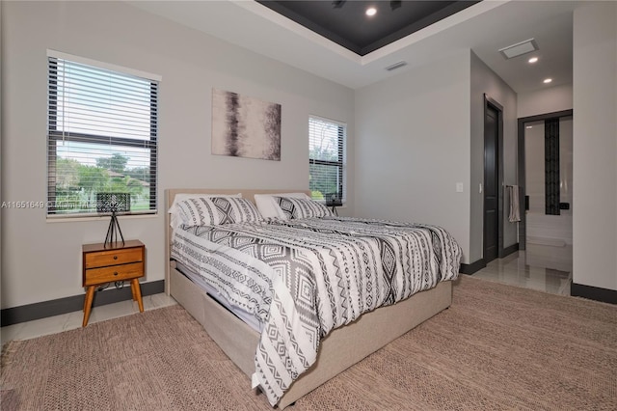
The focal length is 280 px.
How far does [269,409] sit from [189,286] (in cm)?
127

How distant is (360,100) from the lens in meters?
4.78

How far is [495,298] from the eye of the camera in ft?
8.94

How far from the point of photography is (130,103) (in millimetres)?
2719

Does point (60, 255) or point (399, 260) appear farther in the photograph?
point (60, 255)

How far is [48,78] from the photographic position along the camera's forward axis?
2.29m

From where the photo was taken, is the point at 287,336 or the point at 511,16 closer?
the point at 287,336

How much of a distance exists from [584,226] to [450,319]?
1750mm

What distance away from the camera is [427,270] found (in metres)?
2.11

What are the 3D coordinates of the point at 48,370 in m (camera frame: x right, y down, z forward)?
(-1.45, 0.92, 1.58)

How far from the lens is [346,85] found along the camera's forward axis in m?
4.66

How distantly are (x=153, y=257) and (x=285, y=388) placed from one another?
7.11 ft

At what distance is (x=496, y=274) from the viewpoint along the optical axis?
11.7 ft

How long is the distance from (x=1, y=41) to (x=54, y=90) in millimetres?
399

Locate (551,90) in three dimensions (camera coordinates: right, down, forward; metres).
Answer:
(4.05, -1.92, 4.71)

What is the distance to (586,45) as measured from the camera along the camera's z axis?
106 inches

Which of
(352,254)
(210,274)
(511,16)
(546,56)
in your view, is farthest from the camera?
(546,56)

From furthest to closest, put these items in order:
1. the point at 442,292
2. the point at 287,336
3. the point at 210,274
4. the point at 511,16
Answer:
the point at 511,16 > the point at 442,292 > the point at 210,274 > the point at 287,336

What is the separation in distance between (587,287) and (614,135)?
1433 mm

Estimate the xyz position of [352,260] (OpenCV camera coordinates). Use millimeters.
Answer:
(246, 306, 1587)

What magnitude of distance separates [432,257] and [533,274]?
234 cm

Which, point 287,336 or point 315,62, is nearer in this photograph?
point 287,336

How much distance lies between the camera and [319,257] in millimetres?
1465
